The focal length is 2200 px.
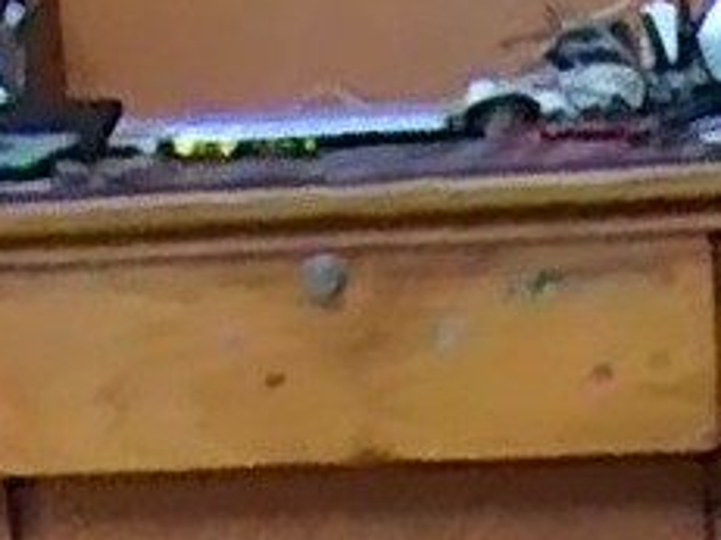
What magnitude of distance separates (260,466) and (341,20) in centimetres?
73.0

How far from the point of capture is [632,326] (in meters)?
1.501

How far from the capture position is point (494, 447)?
1.556 meters

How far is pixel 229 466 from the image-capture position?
1590 mm

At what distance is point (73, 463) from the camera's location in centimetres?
162.3

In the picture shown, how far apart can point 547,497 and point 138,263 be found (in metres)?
0.341

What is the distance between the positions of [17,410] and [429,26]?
2.415 ft

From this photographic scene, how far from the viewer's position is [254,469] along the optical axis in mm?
1599

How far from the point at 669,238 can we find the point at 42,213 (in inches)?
16.87

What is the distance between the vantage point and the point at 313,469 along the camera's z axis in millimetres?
1579

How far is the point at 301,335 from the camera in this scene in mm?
1541

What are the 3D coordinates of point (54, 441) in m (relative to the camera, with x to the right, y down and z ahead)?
(-0.224, 0.126, 1.605)

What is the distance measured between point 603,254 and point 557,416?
0.411 ft

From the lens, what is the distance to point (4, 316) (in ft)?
5.177

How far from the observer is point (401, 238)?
4.968 feet

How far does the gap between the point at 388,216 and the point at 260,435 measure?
192 mm

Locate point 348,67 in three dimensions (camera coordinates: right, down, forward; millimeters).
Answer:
(-12, -202, 2197)

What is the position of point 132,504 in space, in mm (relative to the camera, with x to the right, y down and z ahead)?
(-173, 178, 1667)
